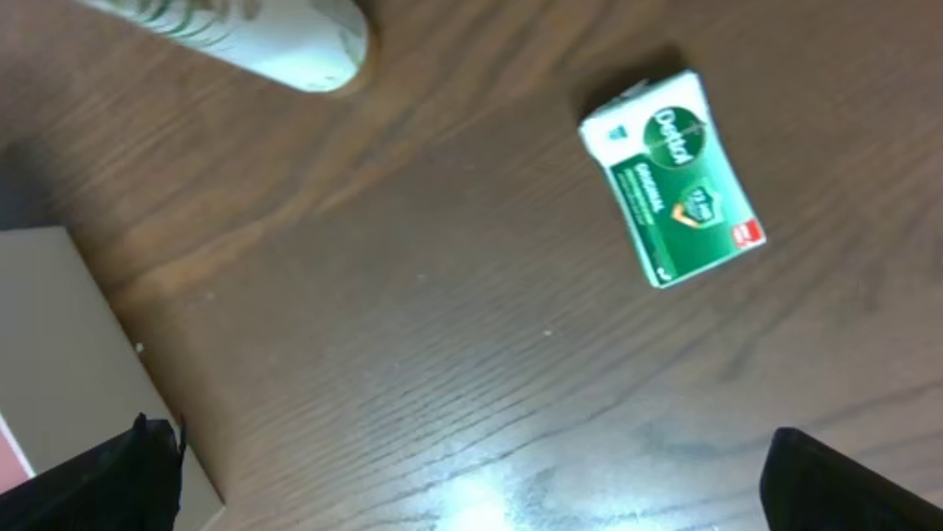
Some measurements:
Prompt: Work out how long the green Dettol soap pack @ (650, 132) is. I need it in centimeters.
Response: That's around 8.8 centimeters.

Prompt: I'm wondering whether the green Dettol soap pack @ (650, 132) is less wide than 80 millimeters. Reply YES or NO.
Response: YES

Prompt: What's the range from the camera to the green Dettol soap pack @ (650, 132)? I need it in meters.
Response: The depth is 0.266 meters.

